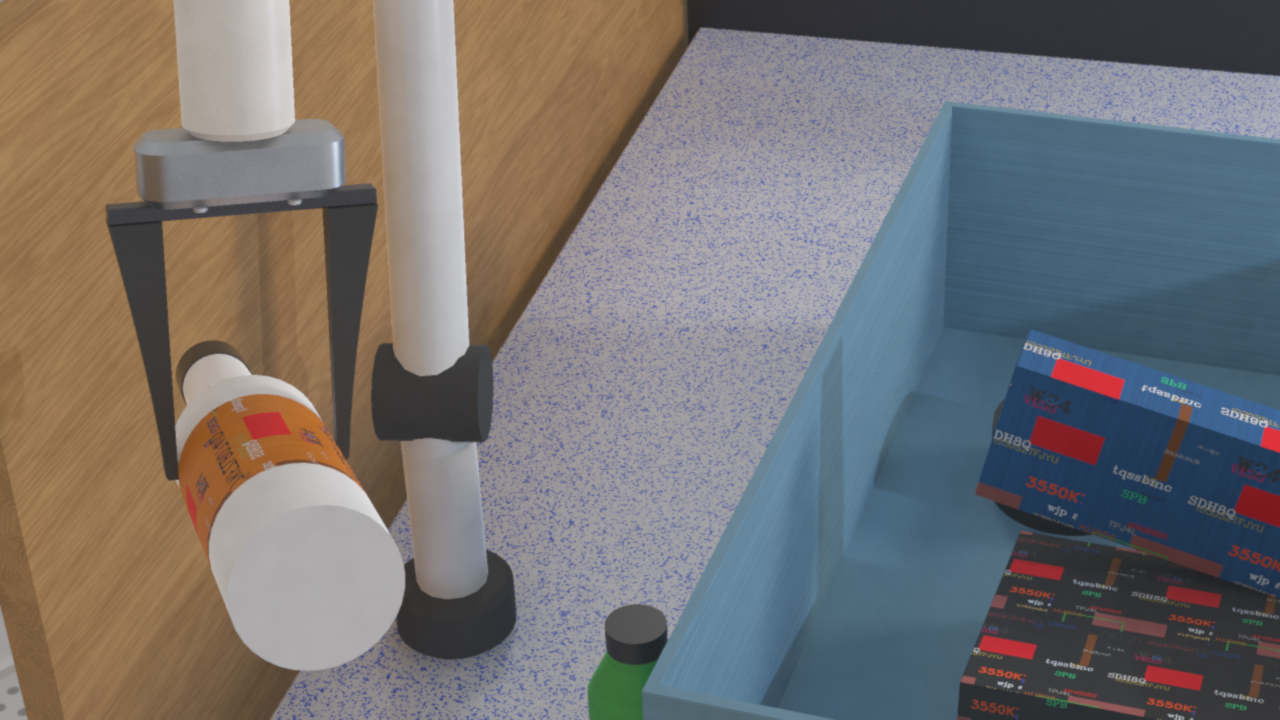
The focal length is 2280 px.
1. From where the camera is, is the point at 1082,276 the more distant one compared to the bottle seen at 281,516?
Yes.
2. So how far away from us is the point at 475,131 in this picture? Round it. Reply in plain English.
Depth: 1.5 m.
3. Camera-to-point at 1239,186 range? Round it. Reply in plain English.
Looks like 1.4 m.
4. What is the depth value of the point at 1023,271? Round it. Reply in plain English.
About 1.5 m.
